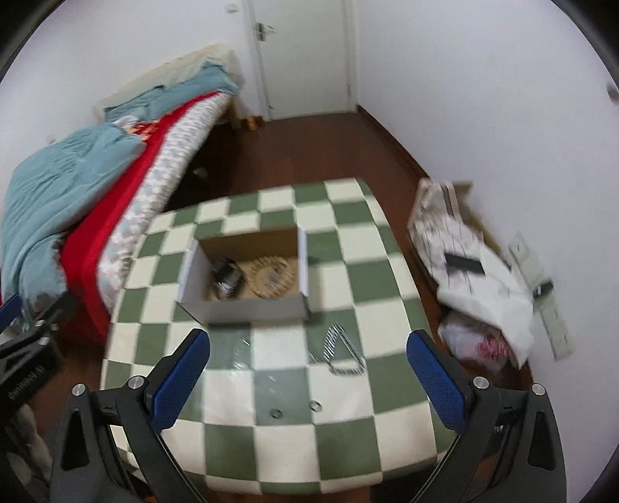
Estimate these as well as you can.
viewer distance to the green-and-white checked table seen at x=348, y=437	23 centimeters
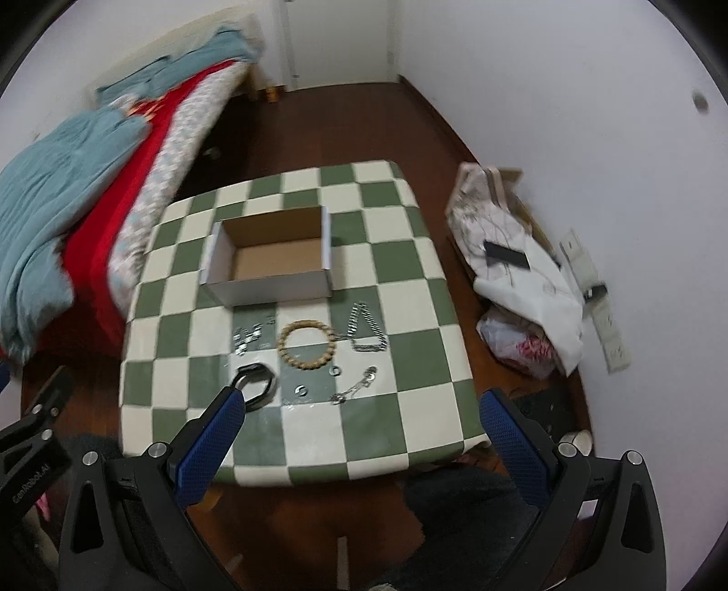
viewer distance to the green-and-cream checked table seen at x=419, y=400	35 centimeters
